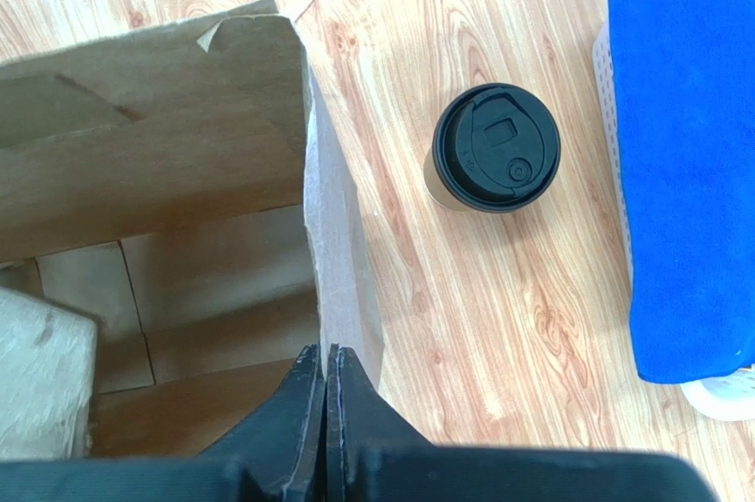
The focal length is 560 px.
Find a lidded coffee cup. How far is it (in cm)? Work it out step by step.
Position in the image: (495, 148)
Endpoints: (495, 83), (495, 212)
Apparent span = 212 − 83 = 129 px
Actual span ≈ 8.6 cm
Depth = focal length × actual span ÷ apparent span = 560 × 8.6 ÷ 129 = 37.3 cm
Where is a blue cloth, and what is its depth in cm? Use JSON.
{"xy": [745, 164], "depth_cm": 35.9}
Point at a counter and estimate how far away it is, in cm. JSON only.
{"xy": [510, 322], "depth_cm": 48.3}
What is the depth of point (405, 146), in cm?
47.6
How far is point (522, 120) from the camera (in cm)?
37.7
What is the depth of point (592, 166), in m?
0.490
